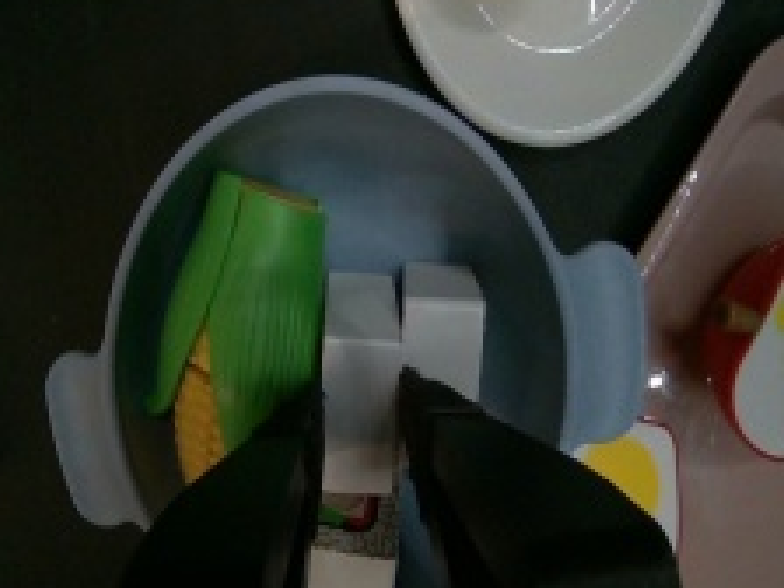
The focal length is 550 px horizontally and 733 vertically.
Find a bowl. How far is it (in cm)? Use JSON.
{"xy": [400, 180], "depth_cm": 16.4}
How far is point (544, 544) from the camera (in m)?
0.07
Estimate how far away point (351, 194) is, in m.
0.17
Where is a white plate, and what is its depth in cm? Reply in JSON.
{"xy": [561, 43], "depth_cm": 16.7}
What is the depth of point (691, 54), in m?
0.16
